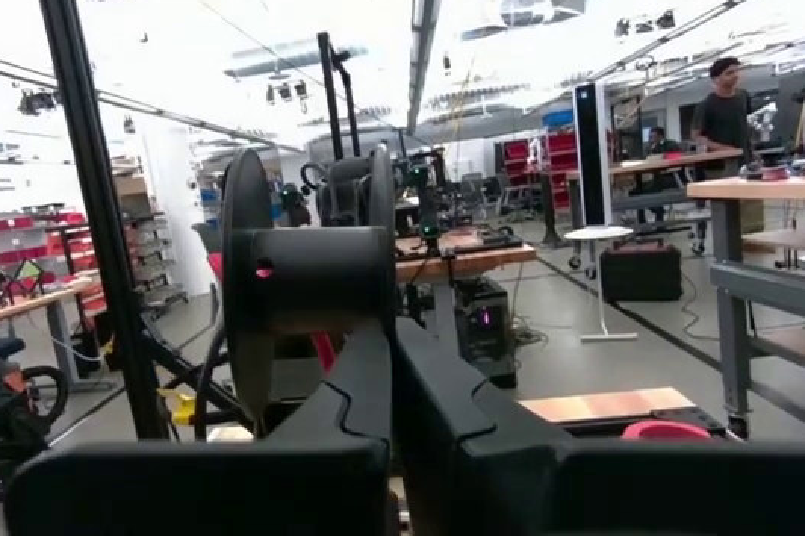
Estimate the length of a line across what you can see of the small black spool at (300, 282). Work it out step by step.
Physical size ≈ 3.9 cm
Endpoints: (224, 283), (393, 281)
Apparent size = √((393 − 224)² + (283 − 281)²) = 169 px
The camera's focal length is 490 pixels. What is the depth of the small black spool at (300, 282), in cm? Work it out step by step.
Distance = focal length × physical size ÷ apparent size = 490 × 3.9 ÷ 169 = 11.3 cm
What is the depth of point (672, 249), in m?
3.605
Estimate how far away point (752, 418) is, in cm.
196.1
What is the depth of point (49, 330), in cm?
343.5
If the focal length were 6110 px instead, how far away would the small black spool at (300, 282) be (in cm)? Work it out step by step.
Distance = focal length × physical size ÷ apparent size = 6110 × 3.9 ÷ 169 = 141.0 cm
